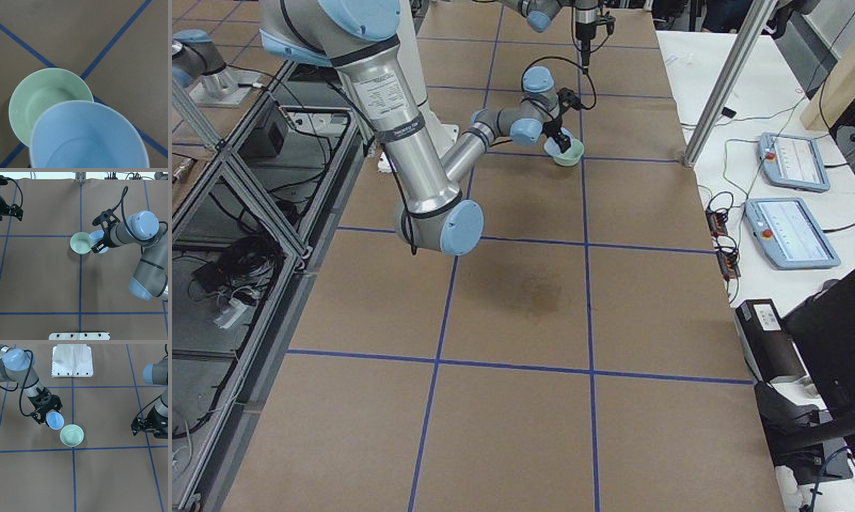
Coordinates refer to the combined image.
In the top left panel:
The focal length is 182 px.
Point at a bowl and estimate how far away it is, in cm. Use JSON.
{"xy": [45, 101], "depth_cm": 30.1}
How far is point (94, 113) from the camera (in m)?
0.15
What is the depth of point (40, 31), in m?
0.37
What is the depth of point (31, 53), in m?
0.35
